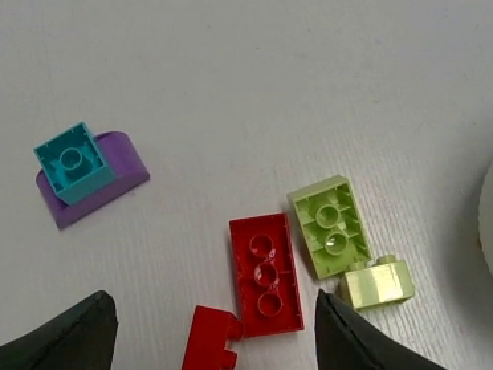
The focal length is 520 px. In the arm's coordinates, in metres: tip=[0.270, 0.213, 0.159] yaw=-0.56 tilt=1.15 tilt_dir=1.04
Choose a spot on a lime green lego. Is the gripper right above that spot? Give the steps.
Lime green lego: pixel (325, 206)
Spot straight below the gripper: (244, 345)
Gap right in the image ≈ 0.044 m
Gap up in the image ≈ 0.070 m
Image right, in the arm's axes = (cos(yaw), sin(yaw)) = (cos(-0.56), sin(-0.56)) = (0.847, -0.531)
Image up, in the arm's axes = (-sin(yaw), cos(yaw)) = (0.531, 0.847)
Move = gap right × image right + gap up × image up = 0.044 × (0.847, -0.531) + 0.070 × (0.531, 0.847) = (0.074, 0.036) m
Goal = tip + move = (0.270, 0.213) + (0.074, 0.036) = (0.344, 0.249) m
Distance to move = √(0.074² + 0.036²) = 0.082 m
Lined up (within 0.02 m)? 0.082 ≥ 0.02, so no
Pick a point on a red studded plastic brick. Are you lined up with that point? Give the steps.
Red studded plastic brick: pixel (267, 280)
Spot straight below the gripper: (244, 345)
Gap right in the image ≈ 0.013 m
Gap up in the image ≈ 0.033 m
Image right, in the arm's axes = (cos(yaw), sin(yaw)) = (cos(-0.56), sin(-0.56)) = (0.847, -0.531)
Image up, in the arm's axes = (-sin(yaw), cos(yaw)) = (0.531, 0.847)
Move = gap right × image right + gap up × image up = 0.013 × (0.847, -0.531) + 0.033 × (0.531, 0.847) = (0.029, 0.021) m
Goal = tip + move = (0.270, 0.213) + (0.029, 0.021) = (0.299, 0.234) m
Distance to move = √(0.029² + 0.021²) = 0.036 m
Lined up (within 0.02 m)? 0.036 ≥ 0.02, so no
